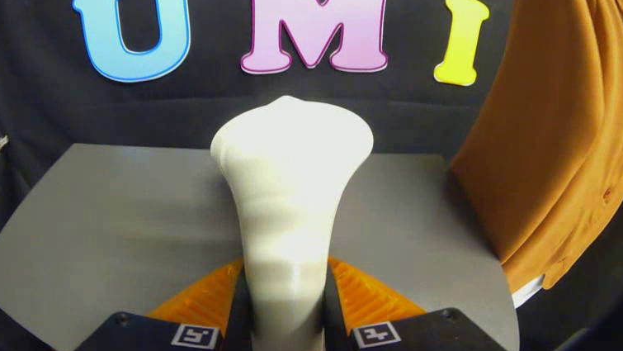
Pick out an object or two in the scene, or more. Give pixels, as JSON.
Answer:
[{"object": "black cloth wall", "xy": [25, 87]}, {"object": "orange garment", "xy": [566, 111]}, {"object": "white garment steamer", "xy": [289, 194]}]

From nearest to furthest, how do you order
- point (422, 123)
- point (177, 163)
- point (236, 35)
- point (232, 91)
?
point (177, 163), point (236, 35), point (232, 91), point (422, 123)

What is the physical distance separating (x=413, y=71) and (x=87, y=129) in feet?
3.137

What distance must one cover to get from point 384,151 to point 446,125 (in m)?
0.242

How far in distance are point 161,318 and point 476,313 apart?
0.221 metres

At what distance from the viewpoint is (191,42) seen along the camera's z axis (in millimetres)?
490

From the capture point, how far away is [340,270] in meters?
0.134

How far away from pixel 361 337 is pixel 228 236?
0.173 meters

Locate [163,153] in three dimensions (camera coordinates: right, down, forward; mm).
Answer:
(-181, -28, 297)

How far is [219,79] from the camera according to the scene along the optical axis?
22.66 inches

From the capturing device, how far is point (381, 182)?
0.916 feet

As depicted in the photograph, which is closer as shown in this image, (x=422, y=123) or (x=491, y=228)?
(x=491, y=228)

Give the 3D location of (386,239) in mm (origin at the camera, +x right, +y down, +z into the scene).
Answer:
(66, 66, 225)

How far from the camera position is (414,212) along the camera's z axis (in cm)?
24.9

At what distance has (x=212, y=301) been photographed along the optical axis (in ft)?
0.321

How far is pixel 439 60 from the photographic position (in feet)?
2.062

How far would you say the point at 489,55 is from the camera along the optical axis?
2.070 ft

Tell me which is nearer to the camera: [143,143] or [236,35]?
[236,35]
